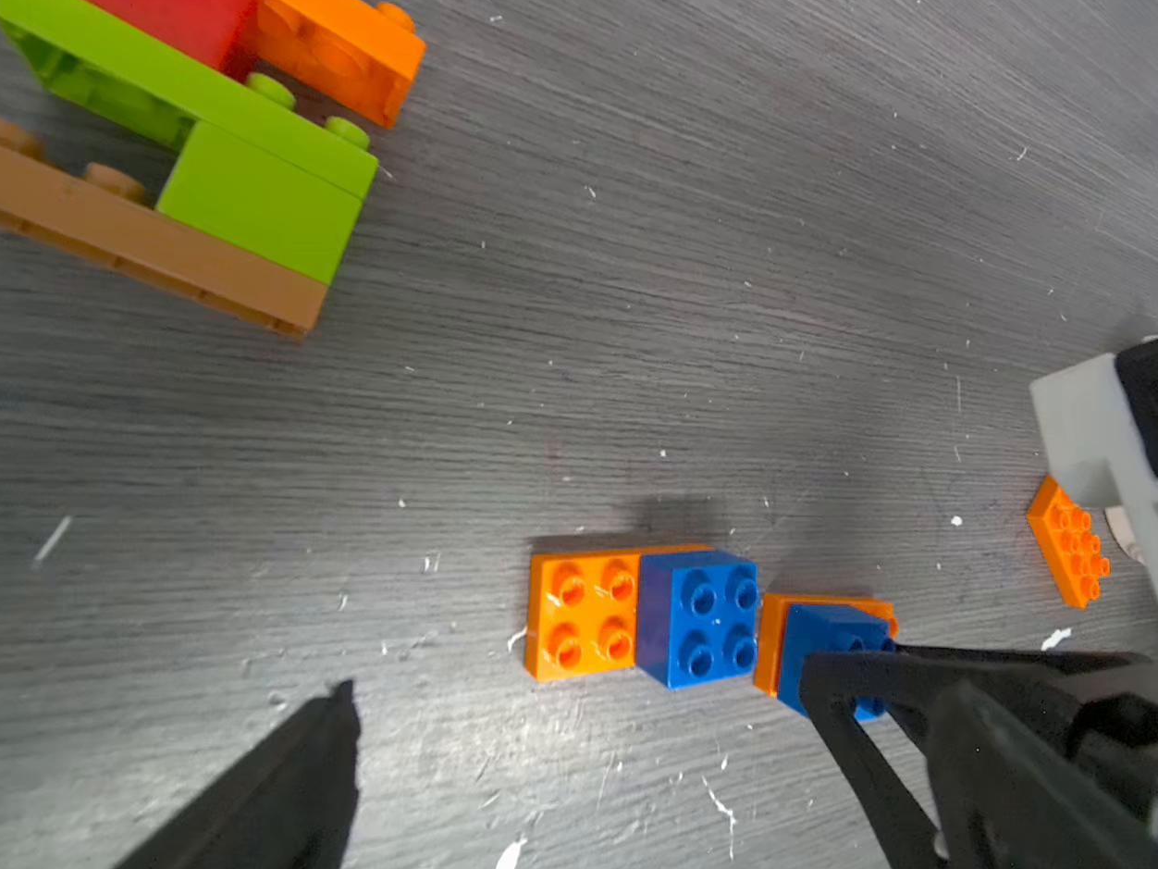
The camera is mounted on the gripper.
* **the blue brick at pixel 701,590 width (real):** 4 centimetres
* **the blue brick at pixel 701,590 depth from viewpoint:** 18 centimetres
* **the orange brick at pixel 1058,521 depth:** 32 centimetres
